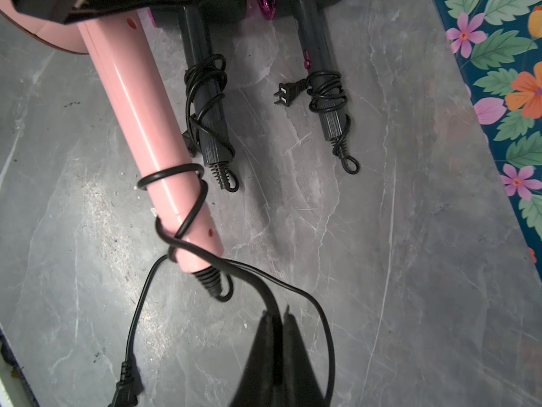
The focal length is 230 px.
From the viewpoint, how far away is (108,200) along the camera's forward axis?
27.6 centimetres

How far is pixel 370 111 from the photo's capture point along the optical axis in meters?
0.347

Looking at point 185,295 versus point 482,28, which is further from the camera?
point 482,28

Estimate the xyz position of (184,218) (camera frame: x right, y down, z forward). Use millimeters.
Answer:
(-61, 10, 160)

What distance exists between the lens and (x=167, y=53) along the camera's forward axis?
292mm

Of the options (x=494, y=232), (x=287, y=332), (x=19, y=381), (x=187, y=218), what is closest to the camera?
(x=287, y=332)

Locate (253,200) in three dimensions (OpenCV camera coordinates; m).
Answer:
(-0.022, -0.004, 0.310)

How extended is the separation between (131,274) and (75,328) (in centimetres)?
7.9

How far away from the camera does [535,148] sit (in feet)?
1.066

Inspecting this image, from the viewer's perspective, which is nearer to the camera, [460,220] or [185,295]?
[185,295]

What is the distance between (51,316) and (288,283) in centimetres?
28.0

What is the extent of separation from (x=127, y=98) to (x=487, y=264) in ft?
1.764

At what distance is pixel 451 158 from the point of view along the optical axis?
1.229 ft

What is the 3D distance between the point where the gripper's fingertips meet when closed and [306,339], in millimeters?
262

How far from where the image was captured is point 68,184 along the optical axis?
0.268m

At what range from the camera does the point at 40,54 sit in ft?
0.871

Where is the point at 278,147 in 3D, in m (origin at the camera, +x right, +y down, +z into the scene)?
(0.011, -0.073, 0.317)

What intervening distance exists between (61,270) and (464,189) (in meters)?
0.584

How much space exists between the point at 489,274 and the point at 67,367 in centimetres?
61.2

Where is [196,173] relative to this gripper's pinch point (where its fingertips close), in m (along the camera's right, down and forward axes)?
(-0.056, -0.070, 0.074)

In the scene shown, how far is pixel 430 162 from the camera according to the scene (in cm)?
36.6

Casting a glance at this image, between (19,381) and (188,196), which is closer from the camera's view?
(188,196)

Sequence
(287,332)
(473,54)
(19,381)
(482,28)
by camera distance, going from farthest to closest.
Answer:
1. (473,54)
2. (482,28)
3. (19,381)
4. (287,332)

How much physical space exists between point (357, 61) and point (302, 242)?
268 mm

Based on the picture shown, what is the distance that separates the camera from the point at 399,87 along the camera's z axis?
35.9 centimetres

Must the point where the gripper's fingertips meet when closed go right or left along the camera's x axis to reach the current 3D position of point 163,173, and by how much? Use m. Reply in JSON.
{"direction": "left", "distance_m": 0.072}

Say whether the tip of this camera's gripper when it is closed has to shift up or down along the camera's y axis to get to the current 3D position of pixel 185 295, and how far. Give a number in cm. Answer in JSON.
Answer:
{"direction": "down", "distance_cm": 6.0}
